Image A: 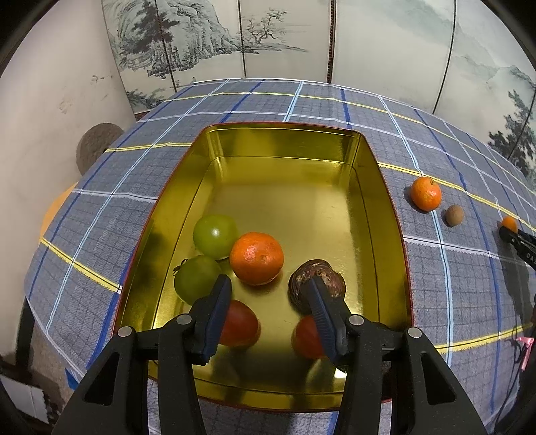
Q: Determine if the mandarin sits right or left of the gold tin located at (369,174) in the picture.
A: left
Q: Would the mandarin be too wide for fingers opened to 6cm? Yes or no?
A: no
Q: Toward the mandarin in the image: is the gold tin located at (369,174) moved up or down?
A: down
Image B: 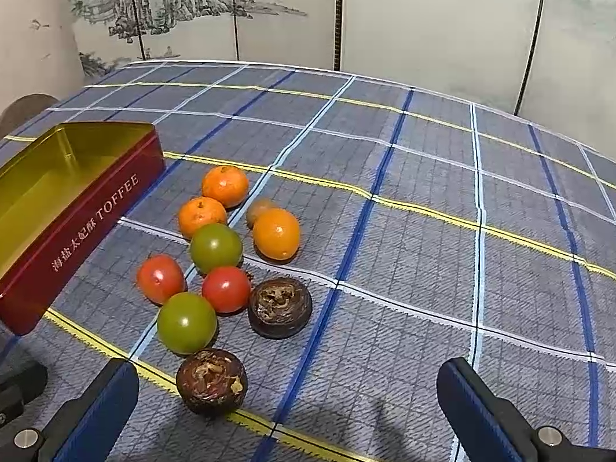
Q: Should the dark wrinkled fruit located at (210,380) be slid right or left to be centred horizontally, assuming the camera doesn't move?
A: right
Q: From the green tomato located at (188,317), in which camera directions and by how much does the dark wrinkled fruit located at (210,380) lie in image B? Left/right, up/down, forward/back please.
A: 1.5cm to the right; 3.1cm down; 1.7cm back
